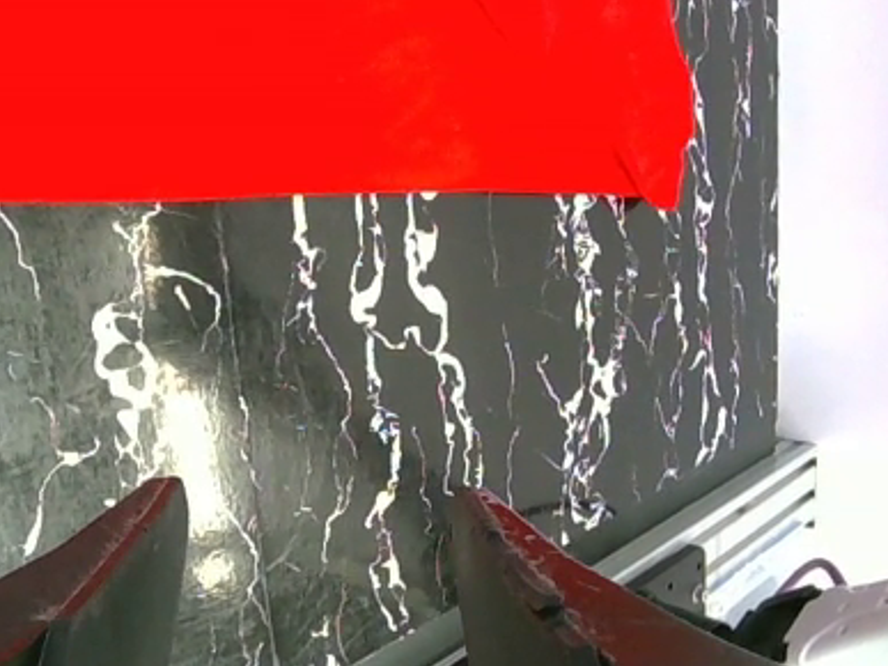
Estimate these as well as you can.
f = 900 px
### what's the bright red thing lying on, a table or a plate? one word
table

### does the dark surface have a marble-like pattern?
yes, it has pale veins running across it.

### how far left-right is the spot at pixel 51,10 relative to the hand
Round it.
0.10 m to the left.

### How far forward is the spot at pixel 51,10, measured from the fingertips along where the gripper points? Round it.
0.22 m.

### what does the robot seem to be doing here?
handling or folding fabric

